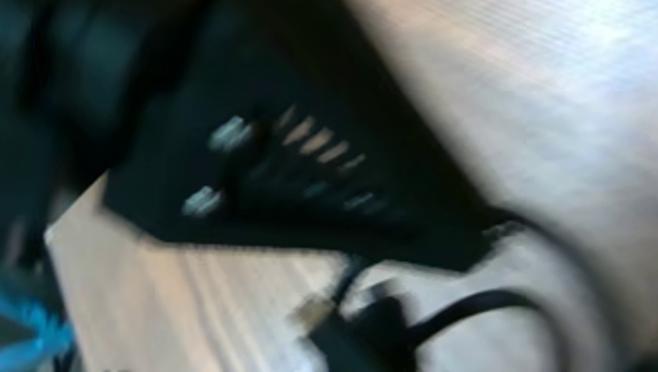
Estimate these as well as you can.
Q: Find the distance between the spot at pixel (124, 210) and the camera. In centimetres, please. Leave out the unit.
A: 13.9
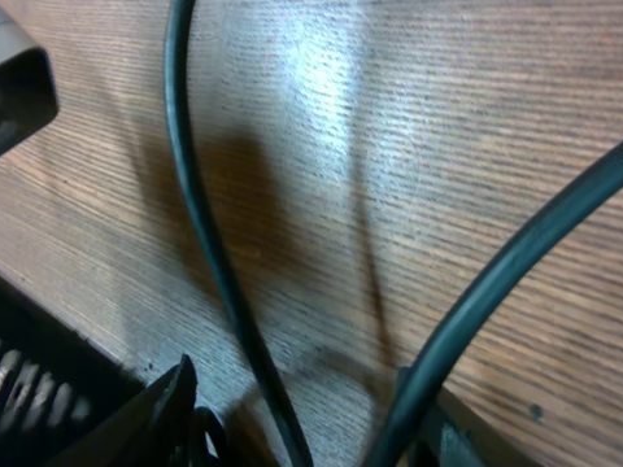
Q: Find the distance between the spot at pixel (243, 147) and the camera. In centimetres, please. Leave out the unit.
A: 15.1
